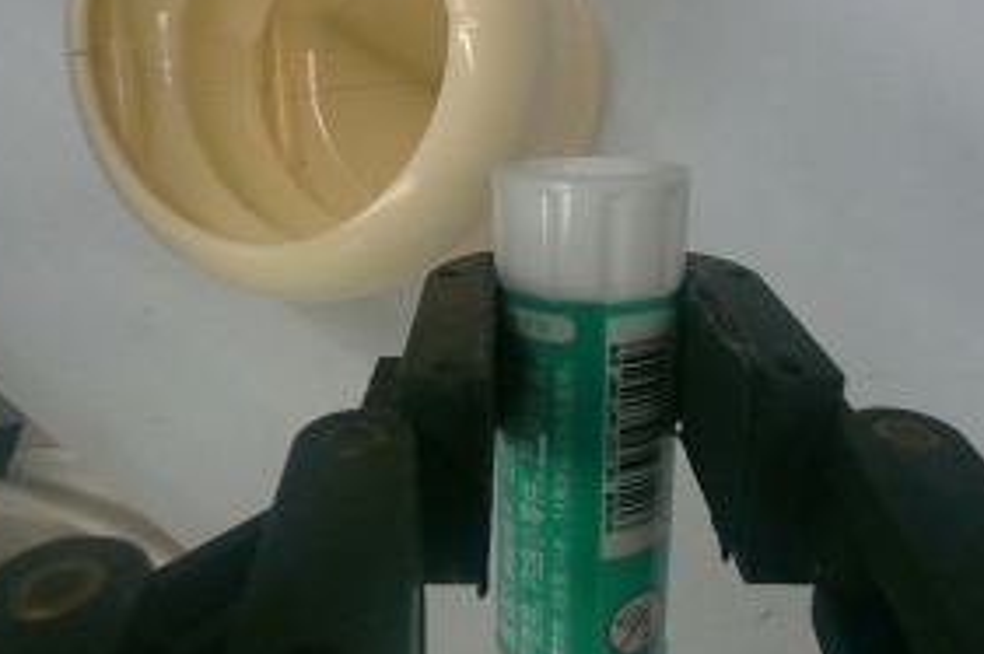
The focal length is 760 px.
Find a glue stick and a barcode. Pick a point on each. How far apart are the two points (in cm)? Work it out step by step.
Glue stick: pixel (590, 211), depth ≈ 8.2 cm
Barcode: pixel (639, 358), depth ≈ 8.6 cm
Gap across the image ≈ 1.7 cm
Depth gap = 8.6 − 8.2 = 0.4 cm
Distance = √(gap across the image² + depth gap²) = √(1.7² + 0.4²) = 1.7 cm
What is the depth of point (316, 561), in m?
0.053
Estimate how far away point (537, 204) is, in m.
0.084
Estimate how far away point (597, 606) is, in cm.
8.0
